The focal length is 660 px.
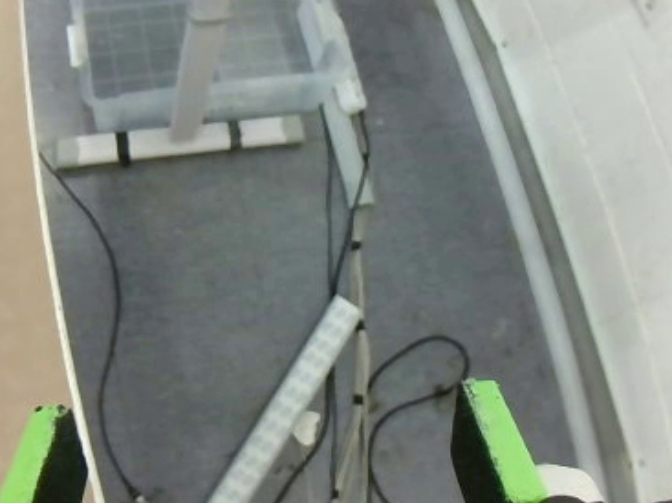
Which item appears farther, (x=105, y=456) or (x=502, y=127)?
(x=502, y=127)

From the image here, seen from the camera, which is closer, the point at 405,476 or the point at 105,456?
the point at 105,456

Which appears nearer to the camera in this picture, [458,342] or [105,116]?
[105,116]

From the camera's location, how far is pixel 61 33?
51.63 inches

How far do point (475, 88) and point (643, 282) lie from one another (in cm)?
62.4

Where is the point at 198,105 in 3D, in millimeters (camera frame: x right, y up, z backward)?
(-249, 268, -1184)

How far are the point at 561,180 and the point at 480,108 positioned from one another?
27.6 centimetres

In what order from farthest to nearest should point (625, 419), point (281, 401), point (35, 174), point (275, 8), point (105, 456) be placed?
point (275, 8)
point (625, 419)
point (281, 401)
point (105, 456)
point (35, 174)

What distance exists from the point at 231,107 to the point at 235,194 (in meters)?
0.18

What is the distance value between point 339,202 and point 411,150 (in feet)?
0.71

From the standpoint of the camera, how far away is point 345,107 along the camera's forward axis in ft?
4.59

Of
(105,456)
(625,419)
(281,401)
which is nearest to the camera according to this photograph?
(105,456)

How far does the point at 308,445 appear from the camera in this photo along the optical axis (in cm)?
120.6

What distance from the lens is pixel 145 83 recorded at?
1.29m

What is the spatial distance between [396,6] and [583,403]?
1036mm

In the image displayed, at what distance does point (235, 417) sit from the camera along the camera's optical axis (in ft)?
3.88

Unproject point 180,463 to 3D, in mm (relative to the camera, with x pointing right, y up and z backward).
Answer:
(-274, -380, -1130)

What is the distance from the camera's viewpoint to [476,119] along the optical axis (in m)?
1.53

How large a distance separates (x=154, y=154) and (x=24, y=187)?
989 mm

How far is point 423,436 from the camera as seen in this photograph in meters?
1.27

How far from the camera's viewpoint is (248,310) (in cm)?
125.1

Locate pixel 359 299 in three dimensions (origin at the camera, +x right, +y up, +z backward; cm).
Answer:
(4.7, -9.4, -132.0)

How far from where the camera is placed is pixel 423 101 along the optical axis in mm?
1508
